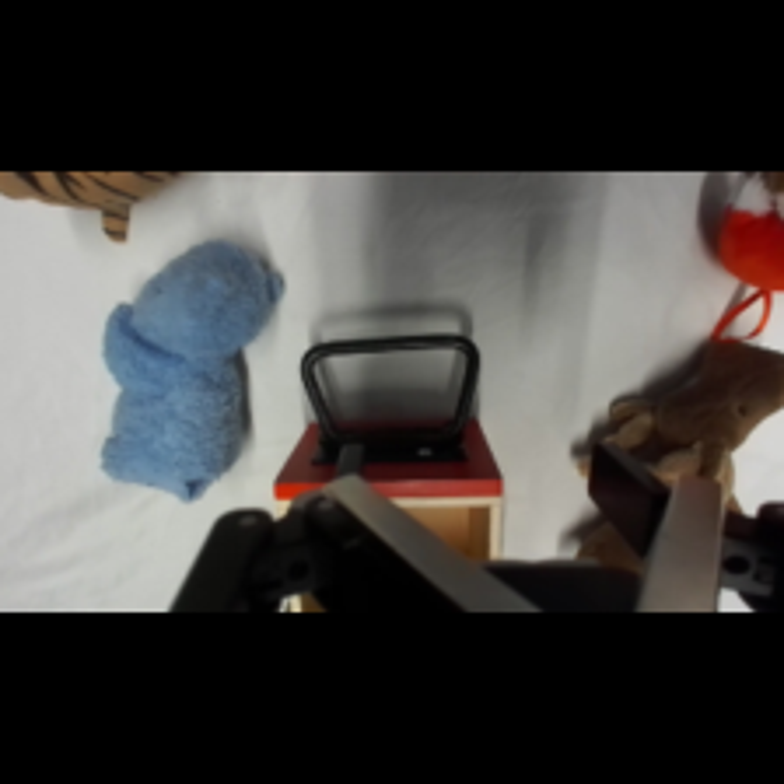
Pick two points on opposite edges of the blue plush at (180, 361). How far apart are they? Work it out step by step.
True span ≈ 13.7 cm
Edges: (147, 485), (212, 242)
Apparent span = √((212 - 147)² + (485 - 242)²) = 252 px
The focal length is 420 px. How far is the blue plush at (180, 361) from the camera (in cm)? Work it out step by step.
Depth = focal length · true span / apparent span = 420 · 13.7 / 252 = 22.8 cm
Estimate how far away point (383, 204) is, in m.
0.241
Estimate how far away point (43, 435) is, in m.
0.309
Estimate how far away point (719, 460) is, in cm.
23.8
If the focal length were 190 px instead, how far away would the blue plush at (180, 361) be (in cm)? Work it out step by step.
Depth = focal length · true span / apparent span = 190 · 13.7 / 252 = 10.3 cm
